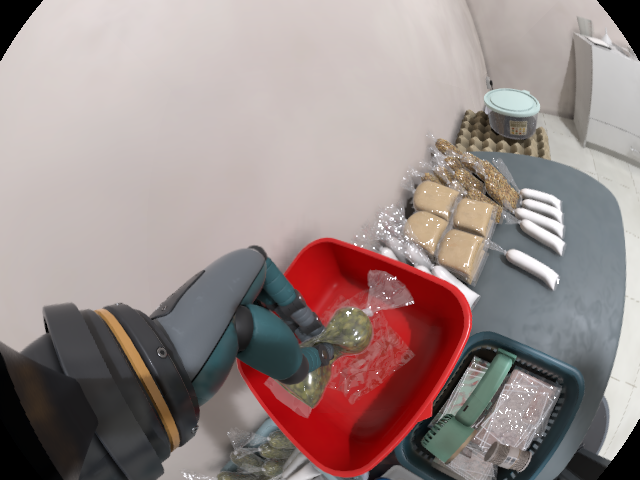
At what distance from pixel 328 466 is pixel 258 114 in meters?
0.34

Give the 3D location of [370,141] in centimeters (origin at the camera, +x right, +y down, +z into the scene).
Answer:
(8.3, -16.1, 33.1)

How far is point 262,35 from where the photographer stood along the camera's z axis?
167 mm

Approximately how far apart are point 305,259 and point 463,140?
2.254ft

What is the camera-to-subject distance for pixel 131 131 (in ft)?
0.41

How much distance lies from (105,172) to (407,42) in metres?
0.59

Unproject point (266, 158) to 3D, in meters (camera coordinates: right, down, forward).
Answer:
(-0.059, -0.089, 0.226)

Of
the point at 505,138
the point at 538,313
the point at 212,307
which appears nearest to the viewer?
the point at 212,307

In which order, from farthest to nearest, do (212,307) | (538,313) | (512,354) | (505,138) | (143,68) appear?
(505,138), (538,313), (512,354), (143,68), (212,307)

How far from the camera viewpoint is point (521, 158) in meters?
0.38

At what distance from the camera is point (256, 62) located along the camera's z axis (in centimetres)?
17.8

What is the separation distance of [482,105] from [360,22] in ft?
4.36

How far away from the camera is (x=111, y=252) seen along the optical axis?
0.14 meters

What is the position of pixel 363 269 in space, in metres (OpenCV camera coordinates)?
(0.049, 0.033, 0.243)

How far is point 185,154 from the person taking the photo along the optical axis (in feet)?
0.55

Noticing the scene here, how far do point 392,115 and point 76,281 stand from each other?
516 mm

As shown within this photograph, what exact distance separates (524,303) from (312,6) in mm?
579

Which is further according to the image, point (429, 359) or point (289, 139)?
point (289, 139)

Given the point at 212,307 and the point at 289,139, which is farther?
the point at 289,139

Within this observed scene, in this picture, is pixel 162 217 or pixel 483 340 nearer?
pixel 162 217

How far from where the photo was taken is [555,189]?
29.4 centimetres

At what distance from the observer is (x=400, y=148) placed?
39.6 centimetres

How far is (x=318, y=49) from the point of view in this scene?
0.22 m
